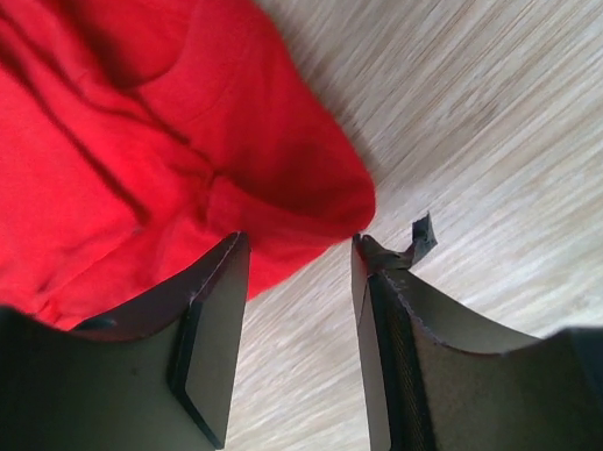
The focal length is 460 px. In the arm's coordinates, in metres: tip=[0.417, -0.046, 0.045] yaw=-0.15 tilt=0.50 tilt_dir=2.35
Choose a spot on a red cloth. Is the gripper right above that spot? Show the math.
Red cloth: pixel (127, 119)
Spot straight below the gripper: (324, 209)
Gap right in the picture ≈ -0.077 m
Gap up in the picture ≈ 0.025 m
Picture right, in the arm's axes = (cos(yaw), sin(yaw)) = (cos(-0.15), sin(-0.15)) = (0.989, -0.149)
Picture up, in the arm's axes = (-sin(yaw), cos(yaw)) = (0.149, 0.989)
Move = gap right × picture right + gap up × picture up = -0.077 × (0.989, -0.149) + 0.025 × (0.149, 0.989) = (-0.072, 0.036) m
Goal = tip + move = (0.417, -0.046) + (-0.072, 0.036) = (0.345, -0.010) m
Distance to move = √((-0.072)² + 0.036²) = 0.080 m
Lined up (within 0.02 m)? 0.080 ≥ 0.02, so no
